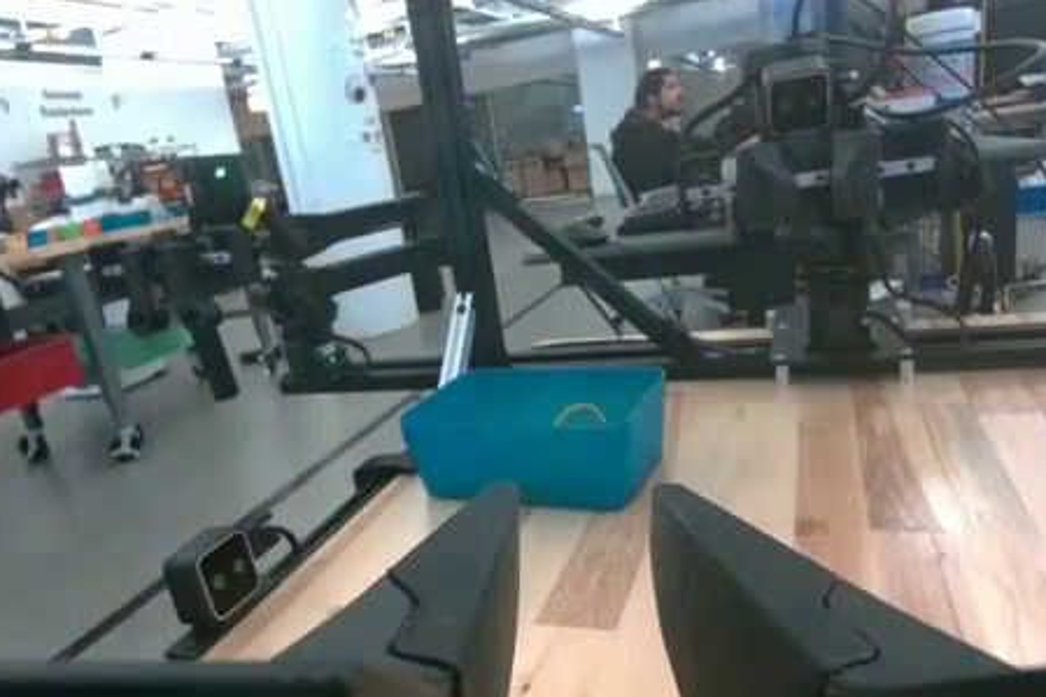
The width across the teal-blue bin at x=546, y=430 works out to 19 centimetres.
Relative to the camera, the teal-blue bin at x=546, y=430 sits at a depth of 52 centimetres.
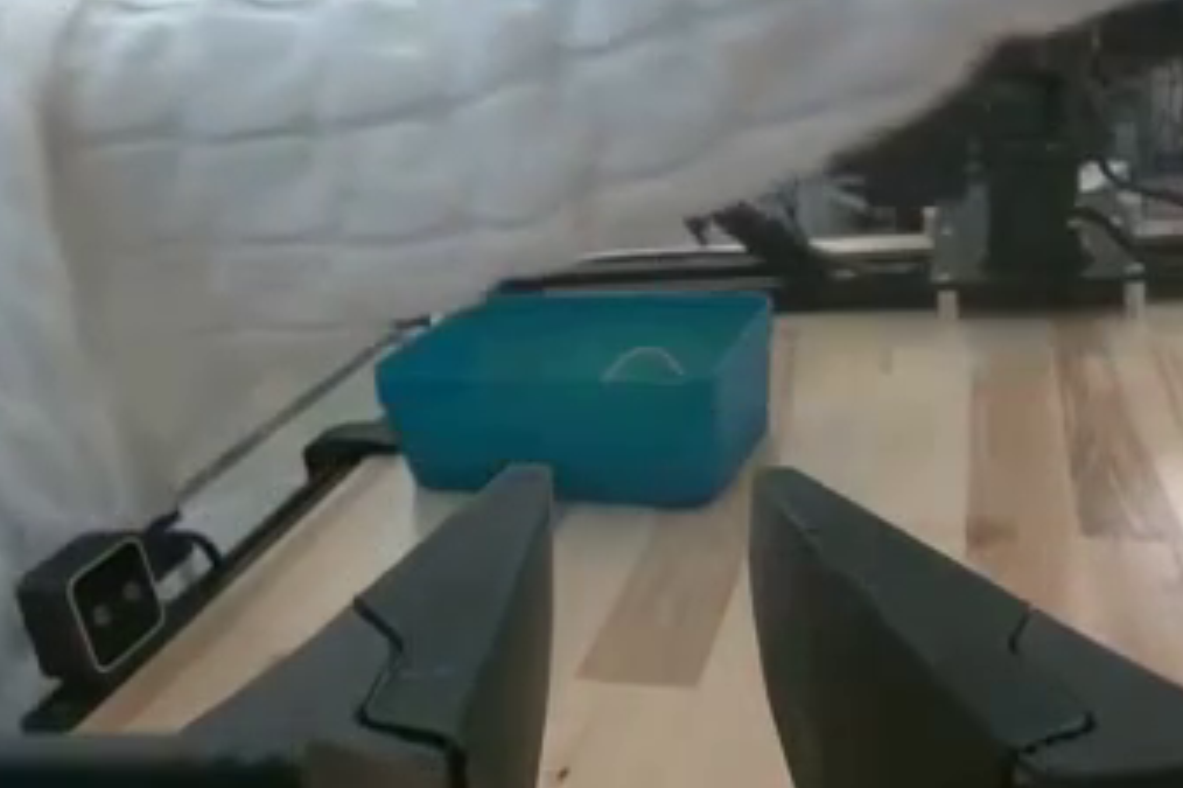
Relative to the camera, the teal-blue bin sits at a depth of 52 centimetres.
